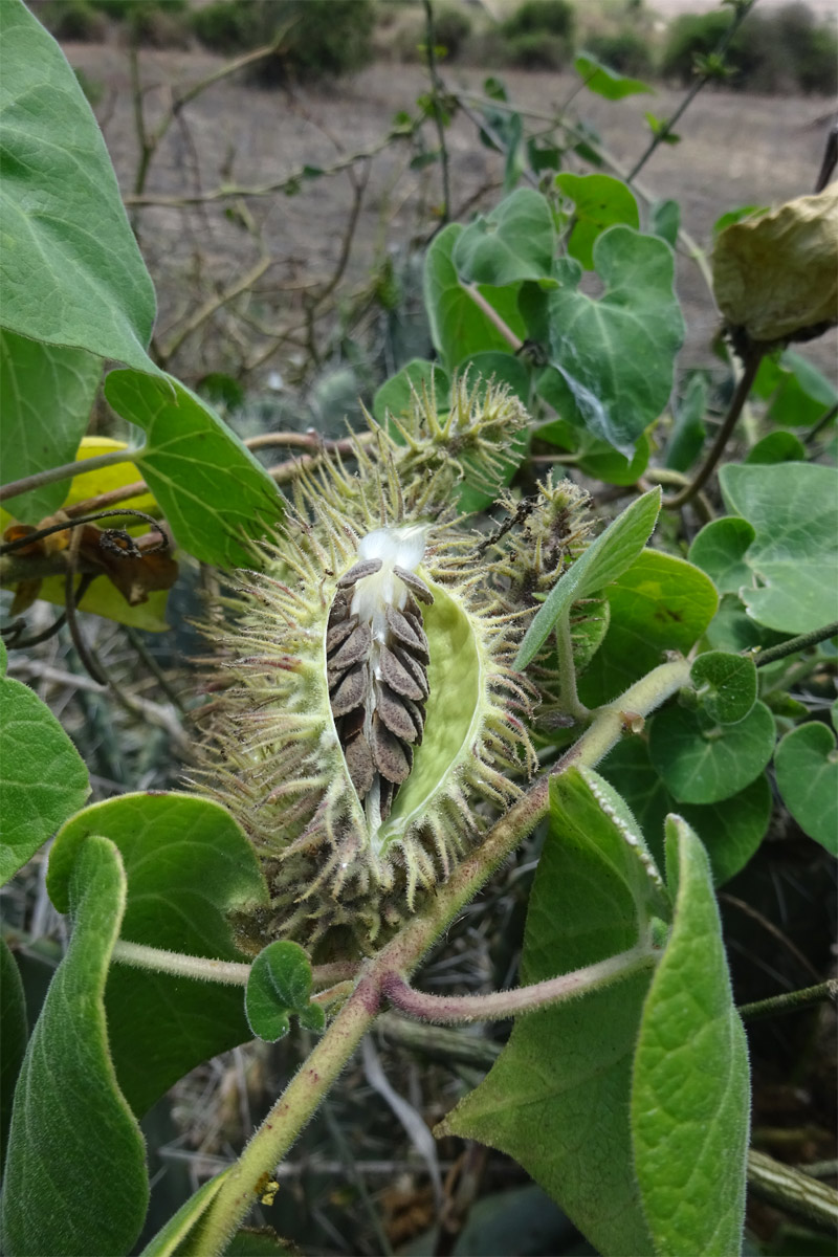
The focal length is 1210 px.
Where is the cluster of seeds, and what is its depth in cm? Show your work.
Position in the image: (378, 681)
Opposite edges: (376, 828), (378, 558)
Span in pixels = √((378 − 376)² + (828 − 558)²) = 270 px
Actual span ≈ 4.1 cm
Distance from the camera = focal length × actual span ÷ span in pixels = 1210 × 4.1 ÷ 270 = 18.4 cm
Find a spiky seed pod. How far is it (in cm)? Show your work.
Position in the image: (371, 686)
Opposite edges: (329, 935), (423, 396)
Span in pixels = √((423 − 329)² + (935 − 396)²) = 547 px
Actual span ≈ 8.3 cm
Distance from the camera = focal length × actual span ÷ span in pixels = 1210 × 8.3 ÷ 547 = 18.4 cm
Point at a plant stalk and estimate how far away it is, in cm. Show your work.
Position in the image: (517, 994)
Opposite edges: (400, 1010), (654, 964)
Span in pixels = √((654 − 400)² + (1010 − 964)²) = 258 px
Actual span ≈ 3.4 cm
Distance from the camera = focal length × actual span ÷ span in pixels = 1210 × 3.4 ÷ 258 = 15.9 cm
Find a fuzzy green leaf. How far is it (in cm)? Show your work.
Position in the image: (170, 918)
Opposite edges: (150, 1106), (164, 794)
Span in pixels = √((164 − 150)² + (1106 − 794)²) = 312 px
Actual span ≈ 4.6 cm
Distance from the camera = focal length × actual span ÷ span in pixels = 1210 × 4.6 ÷ 312 = 17.8 cm
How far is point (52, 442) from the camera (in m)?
0.237
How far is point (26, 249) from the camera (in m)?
0.183
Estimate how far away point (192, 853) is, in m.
0.173
